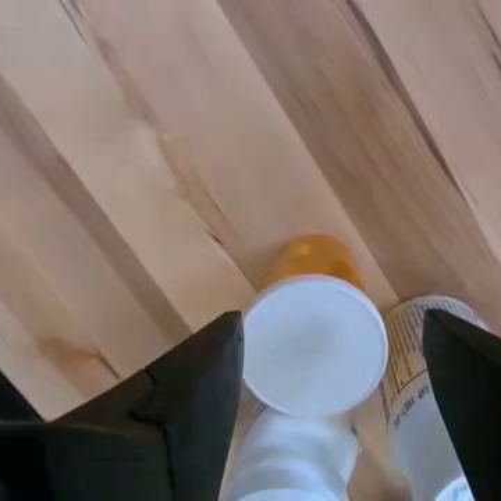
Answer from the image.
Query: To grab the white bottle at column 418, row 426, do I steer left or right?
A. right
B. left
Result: A.
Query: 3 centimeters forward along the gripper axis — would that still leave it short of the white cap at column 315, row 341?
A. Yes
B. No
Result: B.
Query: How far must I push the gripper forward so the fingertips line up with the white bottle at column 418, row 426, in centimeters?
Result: 1.6 centimeters
